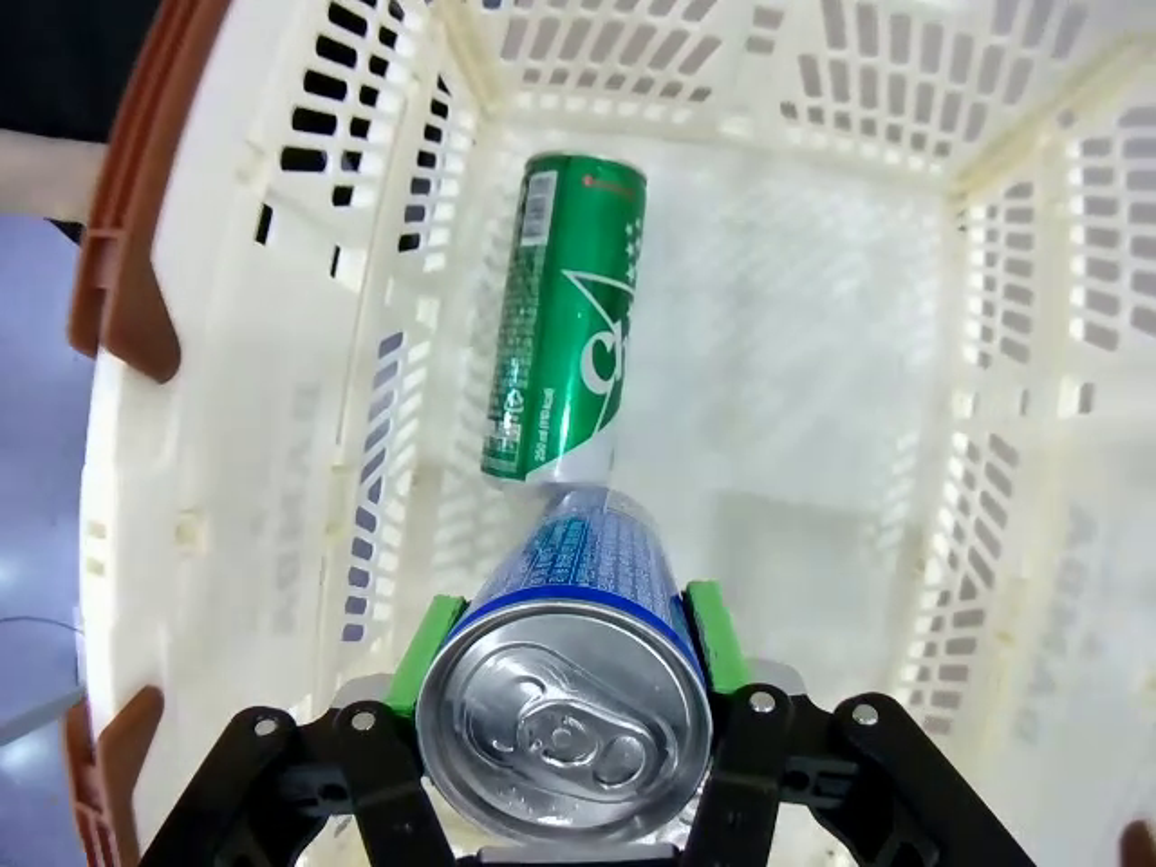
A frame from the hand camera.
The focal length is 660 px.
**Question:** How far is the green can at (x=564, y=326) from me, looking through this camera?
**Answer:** 23.3cm

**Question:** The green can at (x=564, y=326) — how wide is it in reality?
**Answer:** 5.0cm

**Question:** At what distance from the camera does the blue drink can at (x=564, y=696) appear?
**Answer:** 10.8cm

